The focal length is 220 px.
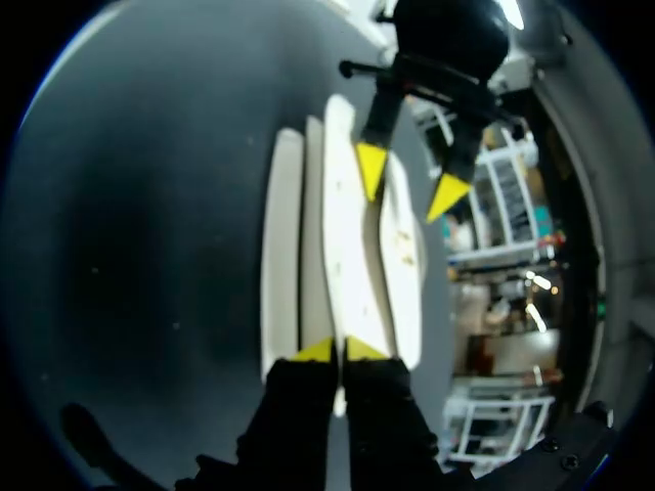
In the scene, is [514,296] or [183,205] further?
[514,296]

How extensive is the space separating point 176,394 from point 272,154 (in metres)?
0.171

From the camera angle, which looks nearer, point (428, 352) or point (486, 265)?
point (428, 352)

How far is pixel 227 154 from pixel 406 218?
153 millimetres

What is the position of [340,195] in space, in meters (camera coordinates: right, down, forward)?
(0.002, -0.032, 0.117)

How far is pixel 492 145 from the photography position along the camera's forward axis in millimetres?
2032

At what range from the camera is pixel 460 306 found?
3.388 m

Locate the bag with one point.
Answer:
[348, 257]

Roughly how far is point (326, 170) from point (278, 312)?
88mm

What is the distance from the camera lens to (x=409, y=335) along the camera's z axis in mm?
160

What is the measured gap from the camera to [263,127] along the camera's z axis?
0.471 feet

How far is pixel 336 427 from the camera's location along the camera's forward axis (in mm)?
149

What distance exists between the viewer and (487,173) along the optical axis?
228.8 cm

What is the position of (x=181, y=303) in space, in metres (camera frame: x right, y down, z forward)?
(-0.080, 0.025, 0.090)

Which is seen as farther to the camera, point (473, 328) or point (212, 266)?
point (473, 328)

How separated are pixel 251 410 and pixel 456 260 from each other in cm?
275.9

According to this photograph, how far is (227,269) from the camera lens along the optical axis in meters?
0.114

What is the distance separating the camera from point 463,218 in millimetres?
2407
